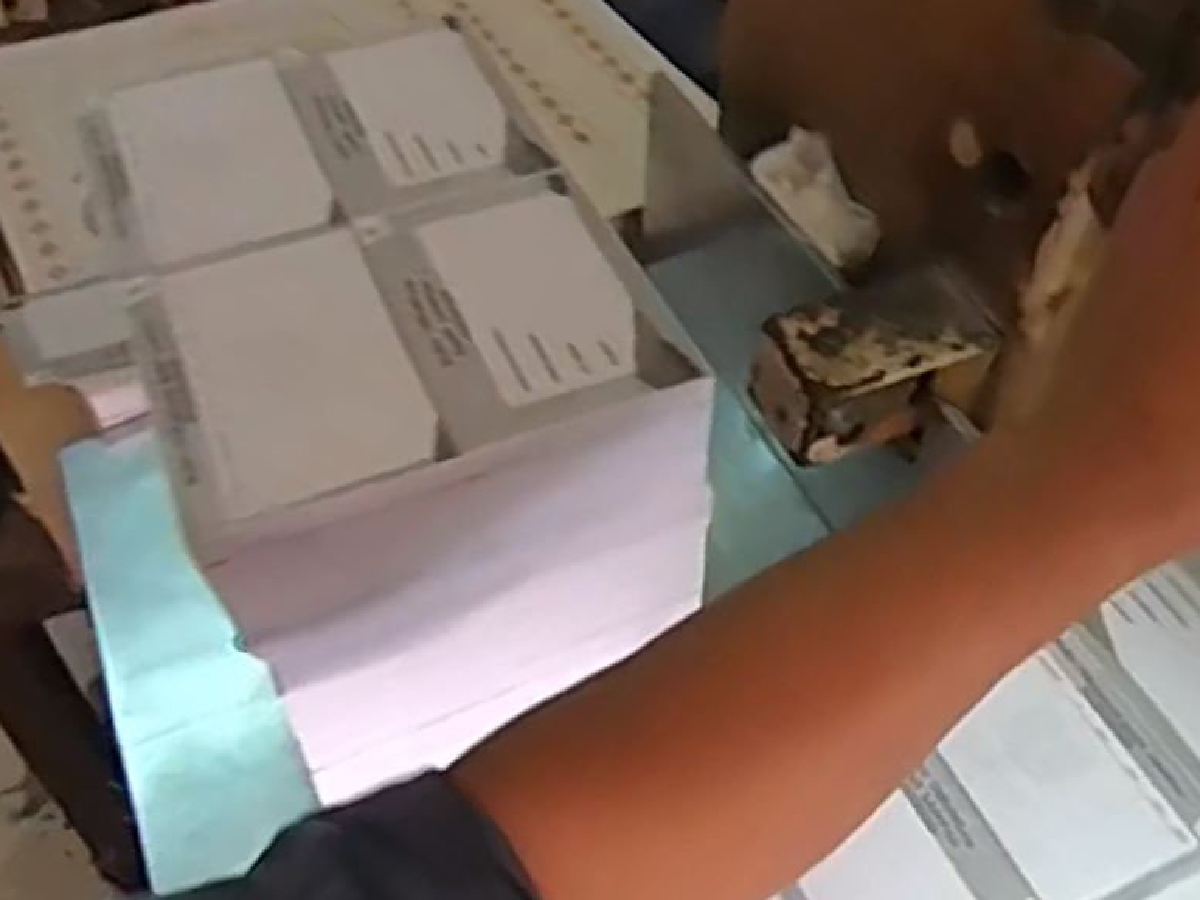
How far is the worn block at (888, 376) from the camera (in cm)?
62.2
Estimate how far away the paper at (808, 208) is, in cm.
69.5
